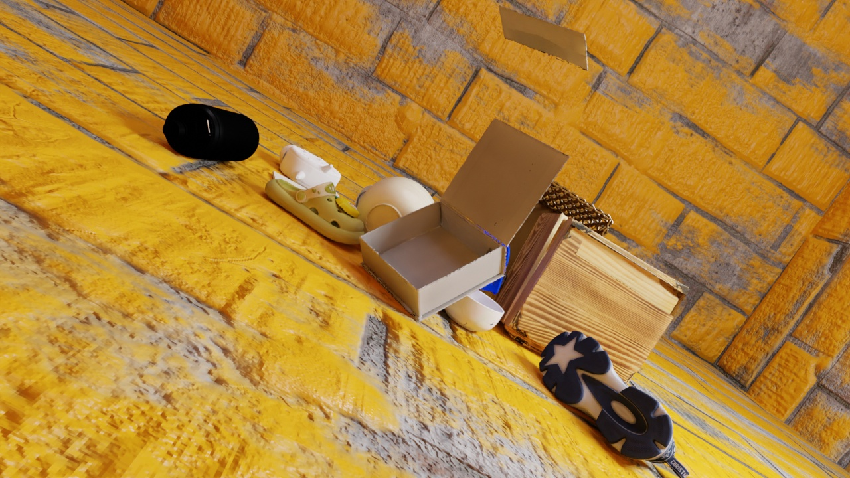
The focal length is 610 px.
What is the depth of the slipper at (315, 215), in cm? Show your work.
Edge pixels: (269, 180), (359, 242)
Physical span across the line of sight ≈ 18.3 cm
Span in the image = √((359 − 269)² + (242 − 180)²) = 109 px
Distance from the camera = focal length × physical span / span in the image = 610 × 18.3 / 109 = 102.4 cm
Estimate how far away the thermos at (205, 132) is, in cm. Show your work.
Edge pixels: (162, 127), (259, 140)
Physical span across the line of sight ≈ 16.0 cm
Span in the image = √((259 − 162)² + (140 − 127)²) = 98 px
Distance from the camera = focal length × physical span / span in the image = 610 × 16.0 / 98 = 99.6 cm
